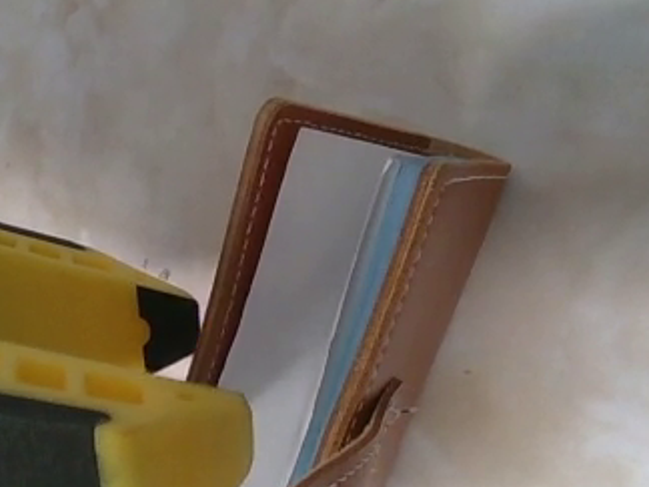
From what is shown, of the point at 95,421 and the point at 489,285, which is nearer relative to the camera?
the point at 95,421

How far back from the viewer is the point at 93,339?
184 millimetres

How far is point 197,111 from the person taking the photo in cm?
24.8

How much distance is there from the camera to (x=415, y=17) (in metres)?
0.204

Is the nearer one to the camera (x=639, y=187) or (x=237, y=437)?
(x=237, y=437)

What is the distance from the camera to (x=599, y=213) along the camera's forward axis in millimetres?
177

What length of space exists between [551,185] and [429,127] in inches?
1.37

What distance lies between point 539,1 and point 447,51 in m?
0.024

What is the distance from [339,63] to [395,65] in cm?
1.7

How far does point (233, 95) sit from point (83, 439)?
15.1 cm

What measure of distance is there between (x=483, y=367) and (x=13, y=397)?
0.118 m

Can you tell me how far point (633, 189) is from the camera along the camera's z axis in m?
0.173

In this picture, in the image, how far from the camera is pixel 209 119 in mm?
245

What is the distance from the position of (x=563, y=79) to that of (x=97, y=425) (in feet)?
0.425

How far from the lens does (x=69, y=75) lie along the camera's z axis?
11.27 inches

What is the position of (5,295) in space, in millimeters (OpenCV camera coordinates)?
(-74, 12, 176)

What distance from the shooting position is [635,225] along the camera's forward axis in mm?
173

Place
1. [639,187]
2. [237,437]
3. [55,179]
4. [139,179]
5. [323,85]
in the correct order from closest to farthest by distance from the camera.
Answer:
[237,437] → [639,187] → [323,85] → [139,179] → [55,179]

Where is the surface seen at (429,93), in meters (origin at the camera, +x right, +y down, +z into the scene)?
(0.026, -0.037, 0.201)

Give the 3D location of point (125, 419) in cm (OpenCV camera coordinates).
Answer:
(-2.9, 2.6, 11.2)

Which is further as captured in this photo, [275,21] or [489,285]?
[275,21]

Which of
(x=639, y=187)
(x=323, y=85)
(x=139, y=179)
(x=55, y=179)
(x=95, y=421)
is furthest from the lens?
(x=55, y=179)

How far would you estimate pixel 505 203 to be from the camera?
0.190 m
